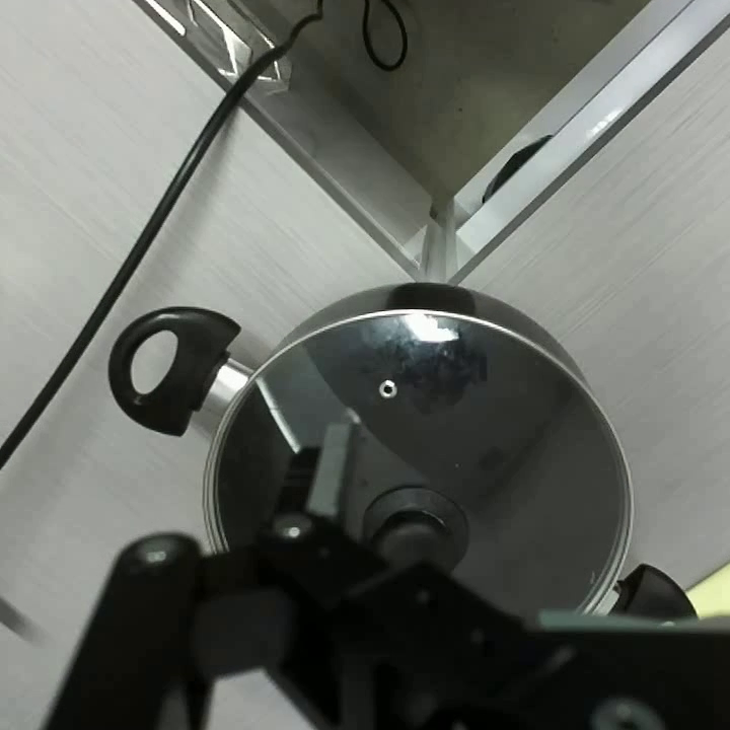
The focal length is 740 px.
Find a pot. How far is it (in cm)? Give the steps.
Position in the image: (419, 381)
Edge pixels: (108, 370), (628, 480)
Size in pixels = √((628 - 108)² + (480 - 370)²) = 532 px
Real size ≈ 29.4 cm
Depth = focal length · real size / size in pixels = 740 · 29.4 / 532 = 40.9 cm
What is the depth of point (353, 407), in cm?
39.8
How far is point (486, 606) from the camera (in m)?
0.09
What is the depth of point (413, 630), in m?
0.09
